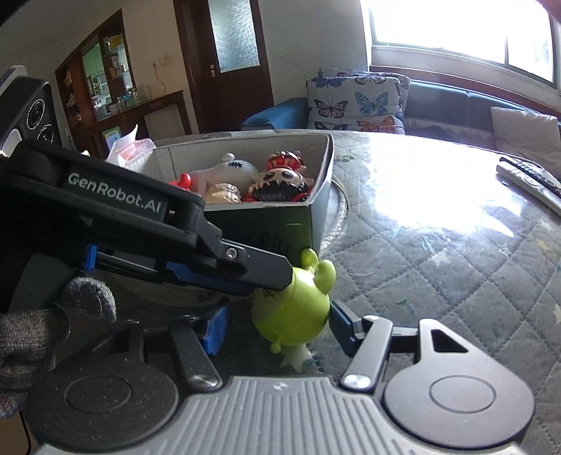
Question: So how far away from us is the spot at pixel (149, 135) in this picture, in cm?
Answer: 262.0

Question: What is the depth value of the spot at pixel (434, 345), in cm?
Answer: 7.4

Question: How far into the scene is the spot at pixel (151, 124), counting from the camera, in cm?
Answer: 247.7

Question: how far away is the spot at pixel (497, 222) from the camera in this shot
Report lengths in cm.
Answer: 22.9

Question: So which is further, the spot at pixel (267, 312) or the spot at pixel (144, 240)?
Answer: spot at pixel (267, 312)

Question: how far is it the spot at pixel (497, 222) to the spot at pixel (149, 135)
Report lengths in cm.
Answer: 324.6

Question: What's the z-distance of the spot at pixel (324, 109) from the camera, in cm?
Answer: 144.8

